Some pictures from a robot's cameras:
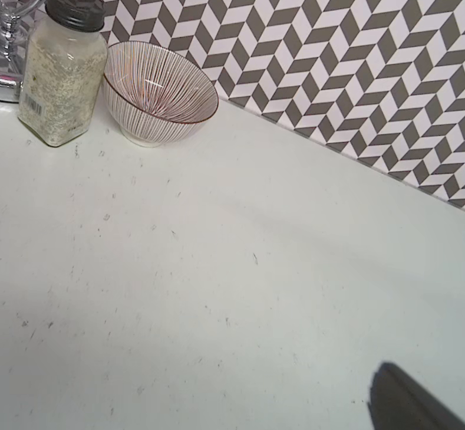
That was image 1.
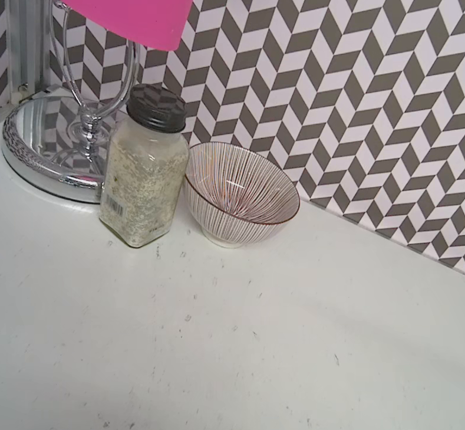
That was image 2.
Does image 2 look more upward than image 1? Yes
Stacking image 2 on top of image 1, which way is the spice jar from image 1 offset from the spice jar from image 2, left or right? Left
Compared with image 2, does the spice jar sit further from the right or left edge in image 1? Right
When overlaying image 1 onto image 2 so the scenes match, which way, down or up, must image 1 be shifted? Down
